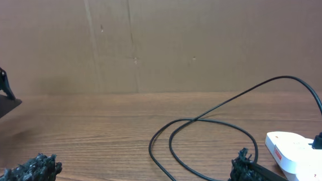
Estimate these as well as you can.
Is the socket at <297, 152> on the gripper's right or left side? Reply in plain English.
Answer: To line up with the socket at <297, 152>, the gripper must shift right.
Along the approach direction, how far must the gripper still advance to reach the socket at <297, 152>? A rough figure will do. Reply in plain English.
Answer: In the gripper's forward direction, the gap from the tips to the socket at <297, 152> measures 14 centimeters.
